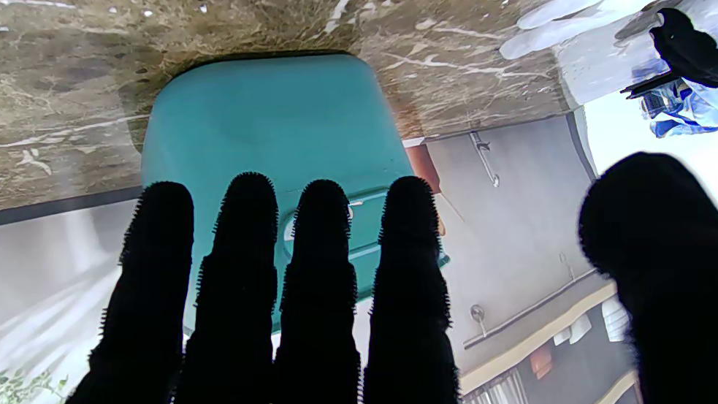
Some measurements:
[INFO] shallower of the spot at pixel (228,210) and the spot at pixel (234,21): the spot at pixel (228,210)
[INFO] shallower of the spot at pixel (41,393) and the spot at pixel (112,368): the spot at pixel (112,368)
[INFO] the spot at pixel (147,90) observed depth: 22.2cm
[INFO] Euclidean distance the spot at pixel (234,21) to the spot at pixel (112,368): 16.2cm
[INFO] the spot at pixel (666,150) depth estimate: 127.0cm
[INFO] the spot at pixel (122,89) camera depth: 21.2cm
